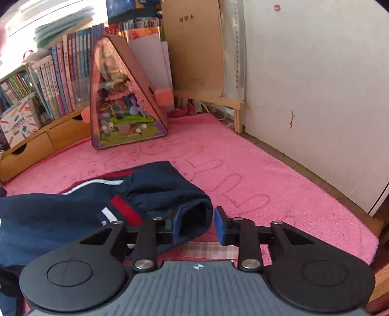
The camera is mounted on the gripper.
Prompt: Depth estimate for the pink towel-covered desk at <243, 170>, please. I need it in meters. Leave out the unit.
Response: 0.280

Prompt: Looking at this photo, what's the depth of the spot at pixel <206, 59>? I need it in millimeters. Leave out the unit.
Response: 342

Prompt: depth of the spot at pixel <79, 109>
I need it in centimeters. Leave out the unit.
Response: 41.3

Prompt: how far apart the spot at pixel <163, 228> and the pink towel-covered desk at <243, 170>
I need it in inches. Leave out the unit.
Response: 8.3

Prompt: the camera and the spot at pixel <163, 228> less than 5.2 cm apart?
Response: no

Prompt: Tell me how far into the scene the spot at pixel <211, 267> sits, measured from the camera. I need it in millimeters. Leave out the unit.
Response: 57

